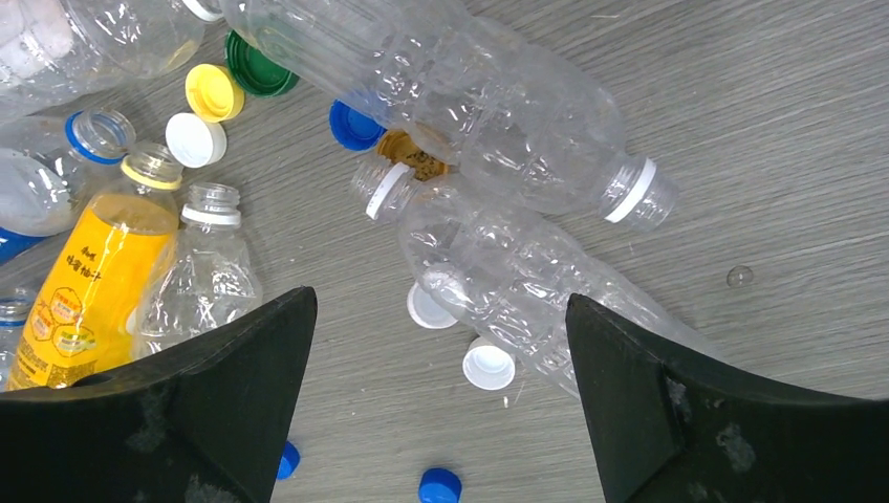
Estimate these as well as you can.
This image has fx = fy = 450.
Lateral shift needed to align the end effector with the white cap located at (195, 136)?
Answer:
142 mm left
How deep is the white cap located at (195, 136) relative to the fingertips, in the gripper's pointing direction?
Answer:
about 133 mm
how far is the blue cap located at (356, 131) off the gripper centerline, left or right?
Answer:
46 mm left
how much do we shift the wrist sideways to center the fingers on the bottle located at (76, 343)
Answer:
220 mm left
